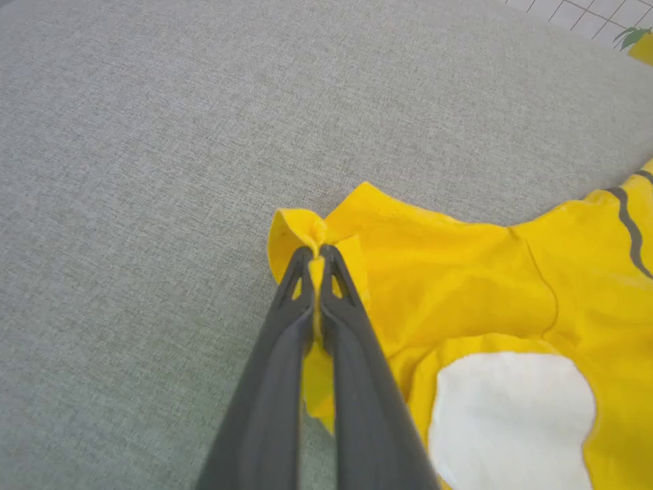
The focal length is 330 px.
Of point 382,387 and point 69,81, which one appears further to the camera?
point 69,81

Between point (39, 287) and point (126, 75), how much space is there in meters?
0.122

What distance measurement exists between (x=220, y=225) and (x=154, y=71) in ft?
0.352

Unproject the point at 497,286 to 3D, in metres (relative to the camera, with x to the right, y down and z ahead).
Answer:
(0.069, 0.017, 0.140)

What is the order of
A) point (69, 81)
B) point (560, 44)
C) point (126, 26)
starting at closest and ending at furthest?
1. point (69, 81)
2. point (126, 26)
3. point (560, 44)

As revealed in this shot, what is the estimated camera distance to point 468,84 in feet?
0.692

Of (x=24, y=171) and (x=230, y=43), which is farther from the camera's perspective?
(x=230, y=43)

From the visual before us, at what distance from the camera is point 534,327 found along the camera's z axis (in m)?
0.140

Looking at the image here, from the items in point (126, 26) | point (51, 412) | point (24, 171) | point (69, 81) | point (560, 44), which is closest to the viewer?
point (51, 412)

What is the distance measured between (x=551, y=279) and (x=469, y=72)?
14.6 cm

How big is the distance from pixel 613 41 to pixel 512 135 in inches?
29.57

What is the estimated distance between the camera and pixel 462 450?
0.389 ft

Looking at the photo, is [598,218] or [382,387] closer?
[382,387]

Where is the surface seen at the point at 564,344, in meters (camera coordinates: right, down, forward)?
(0.098, 0.041, 0.141)

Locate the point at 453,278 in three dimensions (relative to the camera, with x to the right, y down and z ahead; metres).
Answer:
(0.051, 0.013, 0.140)

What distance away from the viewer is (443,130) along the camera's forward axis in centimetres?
18.7

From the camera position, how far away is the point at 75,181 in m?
0.142

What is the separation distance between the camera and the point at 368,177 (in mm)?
165

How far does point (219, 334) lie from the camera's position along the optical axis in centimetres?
12.8

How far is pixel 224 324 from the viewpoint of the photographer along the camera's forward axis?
0.130 meters

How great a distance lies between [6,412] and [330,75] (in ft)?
0.712

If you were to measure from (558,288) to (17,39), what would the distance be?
32.4 cm

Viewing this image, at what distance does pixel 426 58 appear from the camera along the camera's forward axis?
21.8 centimetres
